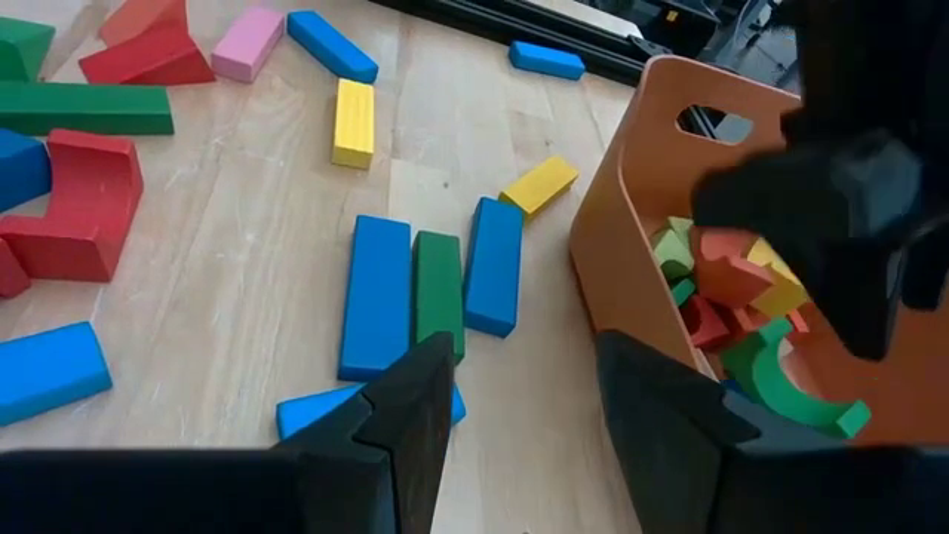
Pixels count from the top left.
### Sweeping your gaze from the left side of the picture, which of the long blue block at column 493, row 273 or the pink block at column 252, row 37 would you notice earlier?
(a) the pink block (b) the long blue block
(a)

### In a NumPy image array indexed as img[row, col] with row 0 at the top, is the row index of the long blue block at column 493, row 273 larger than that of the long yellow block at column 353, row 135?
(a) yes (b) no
(a)

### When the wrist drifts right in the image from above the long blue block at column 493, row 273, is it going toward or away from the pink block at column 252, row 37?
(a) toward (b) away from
(b)

